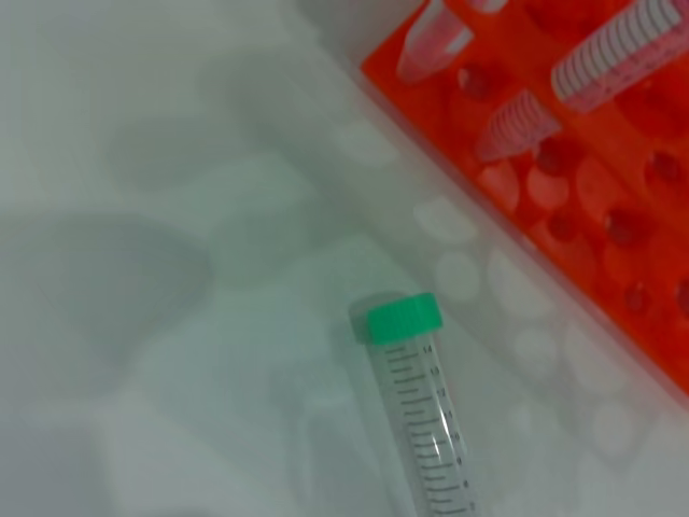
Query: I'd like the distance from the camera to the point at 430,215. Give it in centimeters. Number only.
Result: 21.4
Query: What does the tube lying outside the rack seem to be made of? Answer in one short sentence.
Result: It seems to be made of clear plastic.
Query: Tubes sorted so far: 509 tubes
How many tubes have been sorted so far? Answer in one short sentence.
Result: So far, 509 tubes have been sorted.
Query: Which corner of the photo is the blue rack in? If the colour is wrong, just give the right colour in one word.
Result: Red
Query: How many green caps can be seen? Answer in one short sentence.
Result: There is one green cap.
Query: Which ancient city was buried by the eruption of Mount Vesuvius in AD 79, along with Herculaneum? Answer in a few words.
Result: The city of Pompeii
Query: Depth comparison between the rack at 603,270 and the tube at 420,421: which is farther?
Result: rack
